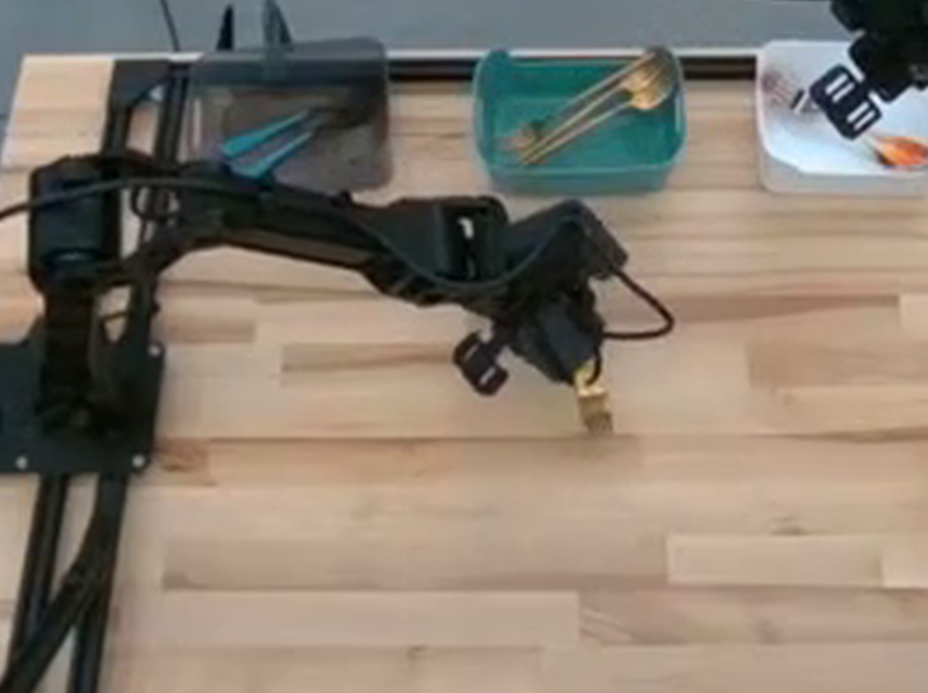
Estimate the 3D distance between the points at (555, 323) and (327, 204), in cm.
23.9
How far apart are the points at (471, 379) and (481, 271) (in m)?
0.167
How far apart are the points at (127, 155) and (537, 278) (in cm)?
31.3
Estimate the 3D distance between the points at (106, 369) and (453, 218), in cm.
31.8
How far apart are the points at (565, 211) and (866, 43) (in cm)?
28.9
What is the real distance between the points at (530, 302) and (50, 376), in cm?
38.5
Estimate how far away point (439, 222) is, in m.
0.842
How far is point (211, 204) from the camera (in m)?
0.712
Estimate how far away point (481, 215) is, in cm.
87.2
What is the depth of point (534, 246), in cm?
86.1
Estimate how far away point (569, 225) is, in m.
0.863
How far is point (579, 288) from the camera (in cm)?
99.1
